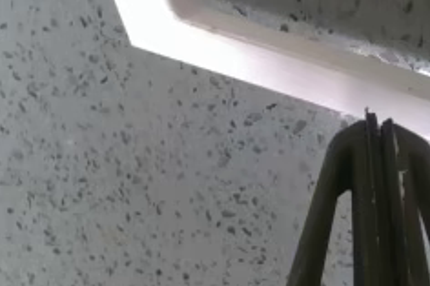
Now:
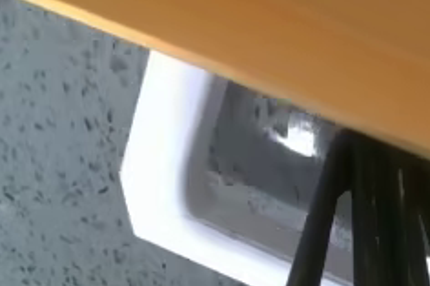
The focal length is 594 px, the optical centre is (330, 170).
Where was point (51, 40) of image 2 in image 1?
out of view
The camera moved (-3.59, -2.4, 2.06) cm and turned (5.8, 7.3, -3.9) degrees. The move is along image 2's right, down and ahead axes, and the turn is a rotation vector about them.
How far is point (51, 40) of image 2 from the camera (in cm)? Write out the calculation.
Same point in image 1: out of view, so can't triangulate
Depth ≈ 16.7 cm
